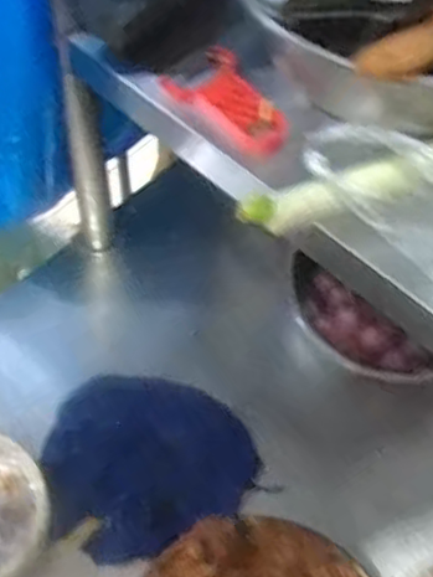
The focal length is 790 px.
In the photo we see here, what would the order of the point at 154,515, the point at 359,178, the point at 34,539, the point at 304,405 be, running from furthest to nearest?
the point at 304,405
the point at 154,515
the point at 34,539
the point at 359,178

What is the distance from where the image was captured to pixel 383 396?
2.829 ft

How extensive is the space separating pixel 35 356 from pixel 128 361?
0.339 ft

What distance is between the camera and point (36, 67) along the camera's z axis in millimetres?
641

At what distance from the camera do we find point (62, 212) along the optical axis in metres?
1.217

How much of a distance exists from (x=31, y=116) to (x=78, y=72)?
56 millimetres

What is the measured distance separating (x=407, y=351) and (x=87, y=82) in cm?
38.9

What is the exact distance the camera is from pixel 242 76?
609mm

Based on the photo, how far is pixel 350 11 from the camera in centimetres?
56.0

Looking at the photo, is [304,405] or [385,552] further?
[304,405]

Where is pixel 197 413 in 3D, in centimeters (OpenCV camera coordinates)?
(-1.9, 12.3, 77.0)

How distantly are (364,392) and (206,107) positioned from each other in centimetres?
38.7

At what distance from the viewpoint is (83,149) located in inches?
29.61

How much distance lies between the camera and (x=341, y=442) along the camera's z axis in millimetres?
867

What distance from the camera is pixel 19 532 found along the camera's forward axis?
0.659 meters

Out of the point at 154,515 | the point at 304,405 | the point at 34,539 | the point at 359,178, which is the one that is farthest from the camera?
the point at 304,405

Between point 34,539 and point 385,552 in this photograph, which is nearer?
point 34,539

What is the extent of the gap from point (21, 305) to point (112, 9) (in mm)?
385

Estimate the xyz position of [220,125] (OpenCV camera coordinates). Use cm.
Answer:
(0.2, -12.6, 63.4)

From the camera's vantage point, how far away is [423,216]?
531 mm

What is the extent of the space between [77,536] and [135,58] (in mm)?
427

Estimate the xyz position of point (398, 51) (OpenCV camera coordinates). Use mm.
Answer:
(107, -139, 493)
